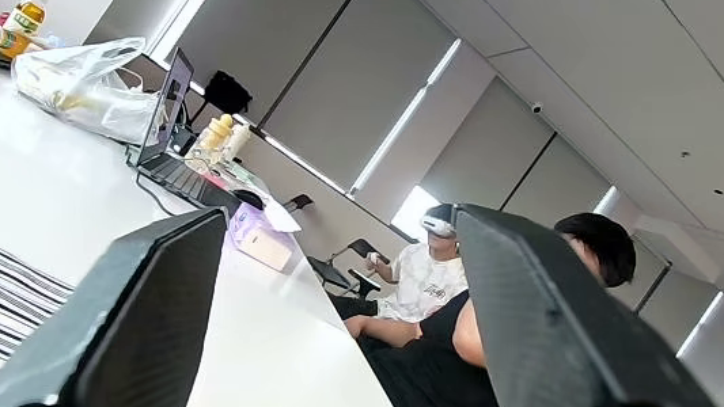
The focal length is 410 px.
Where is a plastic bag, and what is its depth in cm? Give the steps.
Location: (74, 84)
Endpoints: (79, 46), (91, 131)
Apparent span = sqrt((91 - 79)^2 + (131 - 46)^2) = 86 px
True span: about 15.9 cm
Depth = focal length * true span / apparent span = 410 * 15.9 / 86 = 75.8 cm
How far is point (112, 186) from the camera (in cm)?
62.7
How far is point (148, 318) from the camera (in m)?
0.068
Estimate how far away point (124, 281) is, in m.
0.066
